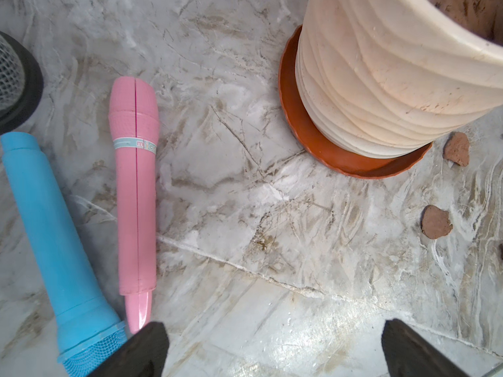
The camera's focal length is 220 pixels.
### Sideways move to line up with the cream ribbed ceramic pot located at x=385, y=89, please.
Right by 80 mm.

### Sideways move to line up with the pink toy microphone located at x=136, y=192, please.
Left by 135 mm.

### Camera distance of the cream ribbed ceramic pot located at x=385, y=89?
~162 mm.

### How far must the end effector move forward until its tips are level with the pink toy microphone located at x=136, y=192?
~135 mm.

